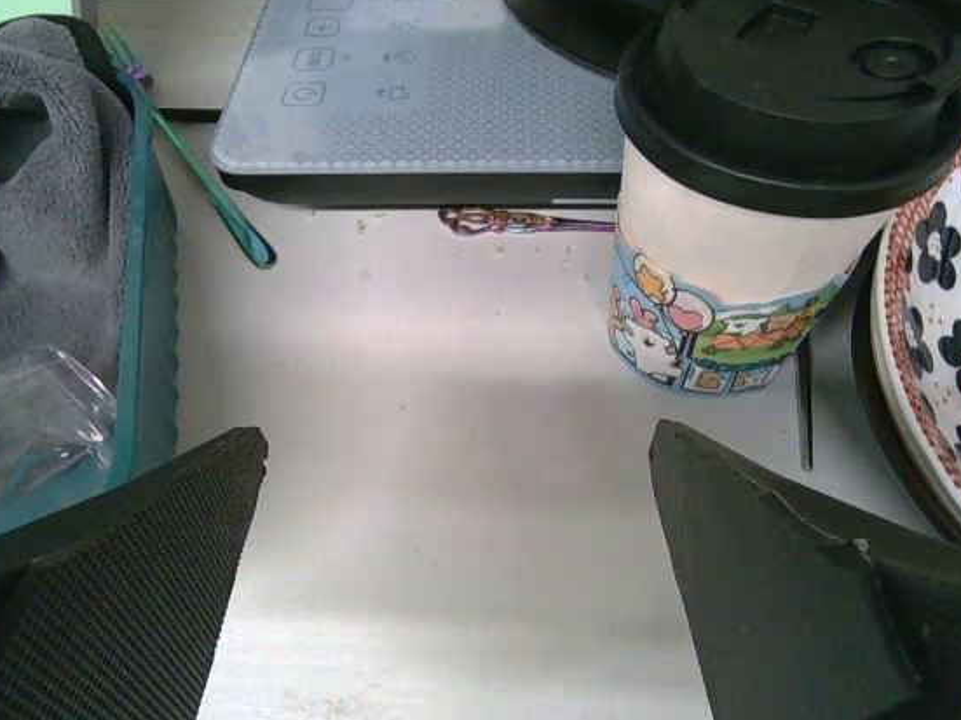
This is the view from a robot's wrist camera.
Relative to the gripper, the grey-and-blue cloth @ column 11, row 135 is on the left.
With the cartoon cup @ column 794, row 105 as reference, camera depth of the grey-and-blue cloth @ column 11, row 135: farther.
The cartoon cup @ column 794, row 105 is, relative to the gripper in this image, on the right.
